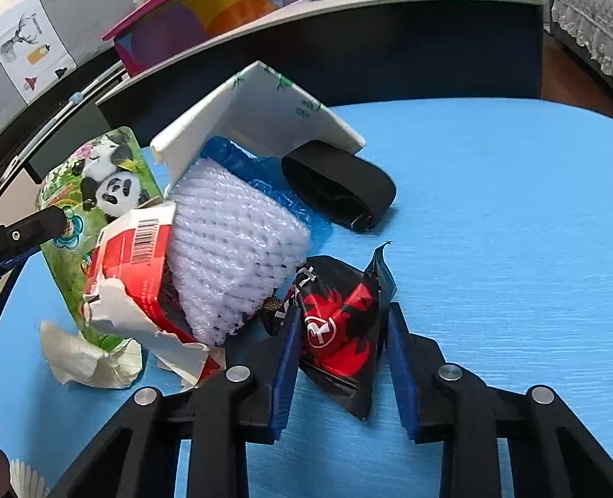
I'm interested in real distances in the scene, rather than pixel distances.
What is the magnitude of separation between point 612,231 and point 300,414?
0.195 meters

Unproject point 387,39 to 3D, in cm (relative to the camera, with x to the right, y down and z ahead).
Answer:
(6.4, -18.0, 21.9)

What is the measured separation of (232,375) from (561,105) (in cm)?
31.4

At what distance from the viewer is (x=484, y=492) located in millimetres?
37

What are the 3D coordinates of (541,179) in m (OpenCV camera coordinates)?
(0.147, -0.044, 0.154)

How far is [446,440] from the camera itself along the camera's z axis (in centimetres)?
6.1

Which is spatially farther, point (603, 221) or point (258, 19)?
point (258, 19)

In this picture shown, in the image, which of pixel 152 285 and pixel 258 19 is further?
pixel 258 19

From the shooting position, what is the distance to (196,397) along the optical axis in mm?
71

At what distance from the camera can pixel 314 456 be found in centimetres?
11.0

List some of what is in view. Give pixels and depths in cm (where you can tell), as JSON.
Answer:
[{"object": "white paper bag", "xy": [261, 118], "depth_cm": 16.6}, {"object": "black band", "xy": [343, 185]}, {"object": "torn red carton", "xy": [138, 261], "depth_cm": 12.3}]

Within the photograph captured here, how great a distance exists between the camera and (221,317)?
12.4 cm

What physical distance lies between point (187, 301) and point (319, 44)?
9.66 inches

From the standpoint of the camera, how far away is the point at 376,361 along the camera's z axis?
0.380 feet

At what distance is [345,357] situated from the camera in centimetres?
11.8

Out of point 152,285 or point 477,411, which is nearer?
point 477,411

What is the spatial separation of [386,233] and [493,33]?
0.200 metres

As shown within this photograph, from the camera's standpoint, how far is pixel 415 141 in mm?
213
